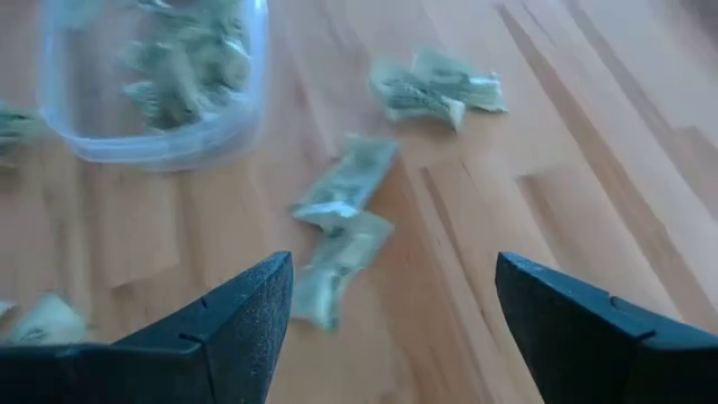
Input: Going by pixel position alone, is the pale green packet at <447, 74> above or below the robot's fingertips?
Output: Above.
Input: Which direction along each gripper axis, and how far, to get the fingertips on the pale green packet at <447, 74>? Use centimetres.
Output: 3.6 centimetres to the right, 5.2 centimetres up, 11.8 centimetres forward.
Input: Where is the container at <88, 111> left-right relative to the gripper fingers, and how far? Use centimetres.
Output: 17.1 centimetres to the left.
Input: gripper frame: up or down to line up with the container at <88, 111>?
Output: Up.
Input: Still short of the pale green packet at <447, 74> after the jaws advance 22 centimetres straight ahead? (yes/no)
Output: No.
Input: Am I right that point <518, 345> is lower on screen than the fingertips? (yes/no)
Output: Yes.
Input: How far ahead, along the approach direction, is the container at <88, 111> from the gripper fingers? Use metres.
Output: 0.118 metres.
